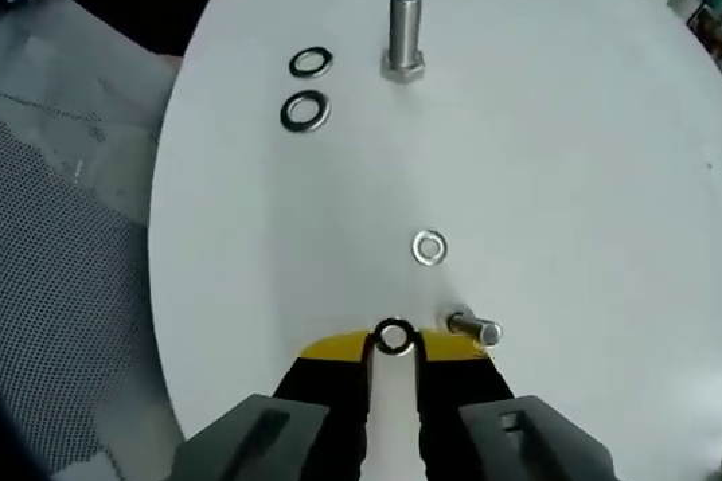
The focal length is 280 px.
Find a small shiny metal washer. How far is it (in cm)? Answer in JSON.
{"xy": [426, 239], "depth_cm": 15.9}
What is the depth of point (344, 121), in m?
0.18
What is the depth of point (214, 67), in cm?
21.2
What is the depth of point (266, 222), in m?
0.17
